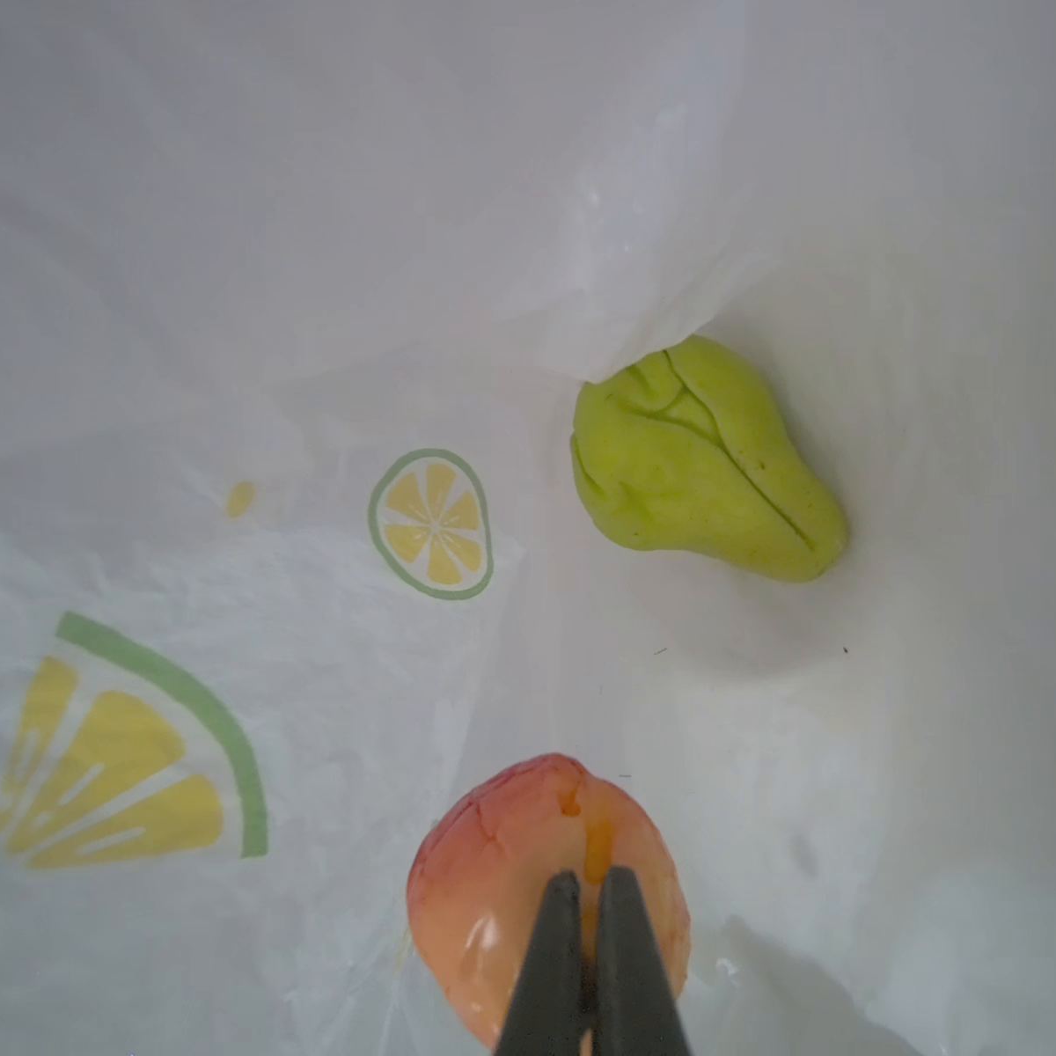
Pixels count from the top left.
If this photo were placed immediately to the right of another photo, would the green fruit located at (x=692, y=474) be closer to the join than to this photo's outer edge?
no
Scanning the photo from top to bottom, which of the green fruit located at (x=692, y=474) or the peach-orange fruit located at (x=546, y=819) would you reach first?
the green fruit
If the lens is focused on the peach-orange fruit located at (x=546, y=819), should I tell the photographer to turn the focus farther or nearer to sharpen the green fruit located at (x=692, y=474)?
farther
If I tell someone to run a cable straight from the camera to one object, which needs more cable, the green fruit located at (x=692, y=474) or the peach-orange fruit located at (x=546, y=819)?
the green fruit
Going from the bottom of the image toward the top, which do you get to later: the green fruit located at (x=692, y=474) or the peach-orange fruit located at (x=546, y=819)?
the green fruit
